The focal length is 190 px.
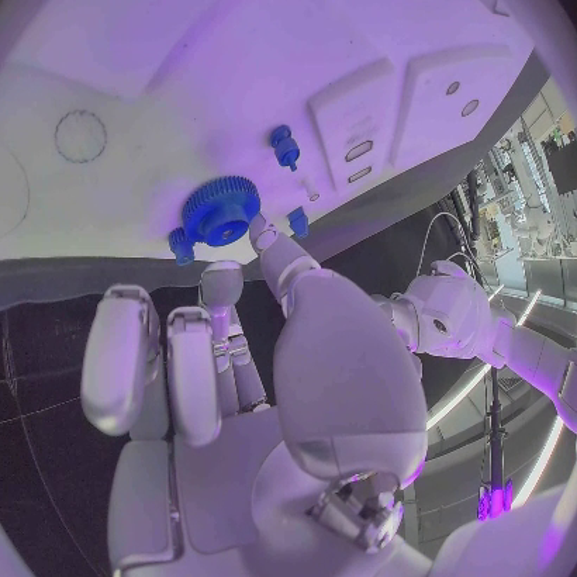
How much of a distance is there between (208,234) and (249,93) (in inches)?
3.19

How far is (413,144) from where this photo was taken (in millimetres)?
142

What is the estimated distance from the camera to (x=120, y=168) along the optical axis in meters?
0.062

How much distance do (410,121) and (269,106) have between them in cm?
11.1

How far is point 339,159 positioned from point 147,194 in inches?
5.33

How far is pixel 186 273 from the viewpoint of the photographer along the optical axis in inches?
9.27

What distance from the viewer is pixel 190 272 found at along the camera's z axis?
0.236 m

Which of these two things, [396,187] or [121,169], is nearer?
[121,169]

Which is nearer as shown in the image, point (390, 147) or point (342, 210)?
point (390, 147)

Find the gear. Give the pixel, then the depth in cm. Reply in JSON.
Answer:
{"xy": [223, 211], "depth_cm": 11.9}

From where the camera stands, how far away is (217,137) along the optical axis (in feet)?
0.268

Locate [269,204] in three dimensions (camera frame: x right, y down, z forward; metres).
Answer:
(-0.017, -0.063, 0.170)

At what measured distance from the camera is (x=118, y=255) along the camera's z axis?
11.5 cm

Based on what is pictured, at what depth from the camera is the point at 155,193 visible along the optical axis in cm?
9.0

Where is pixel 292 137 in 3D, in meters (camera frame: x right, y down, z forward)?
(0.003, -0.076, 0.105)

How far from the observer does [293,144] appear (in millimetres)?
96

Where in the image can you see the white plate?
(152, 61)

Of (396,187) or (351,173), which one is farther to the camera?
(396,187)

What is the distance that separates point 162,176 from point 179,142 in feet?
0.070
